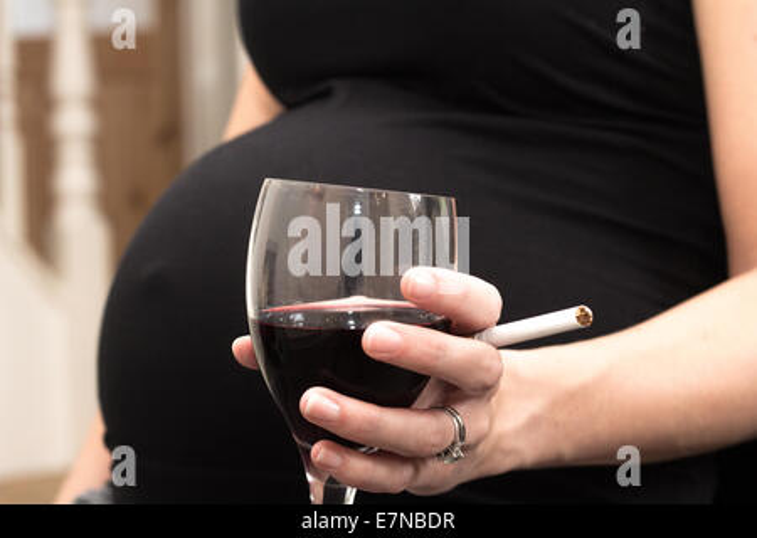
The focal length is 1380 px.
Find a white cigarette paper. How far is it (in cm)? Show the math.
Pixel: (537, 327)
Opposite edges: (473, 337), (592, 315)
Size in the image = √((592 - 473)² + (337 - 315)²) = 121 px
Actual size ≈ 4.5 cm
Depth = focal length · actual size / size in the image = 1380 · 4.5 / 121 = 51.3 cm
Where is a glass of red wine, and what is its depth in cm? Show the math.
Pixel: (338, 298)
Opposite edges: (312, 500), (359, 187)
Size in the image = √((359 - 312)² + (500 - 187)²) = 317 px
Actual size ≈ 11.8 cm
Depth = focal length · actual size / size in the image = 1380 · 11.8 / 317 = 51.4 cm
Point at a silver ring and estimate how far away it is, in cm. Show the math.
Pixel: (458, 437)
Opposite edges: (453, 463), (455, 409)
Size in the image = √((455 - 453)² + (463 - 409)²) = 54 px
Actual size ≈ 2.1 cm
Depth = focal length · actual size / size in the image = 1380 · 2.1 / 54 = 53.7 cm
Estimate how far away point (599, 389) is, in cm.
62.5
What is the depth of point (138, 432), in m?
0.758
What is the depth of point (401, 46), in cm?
76.7
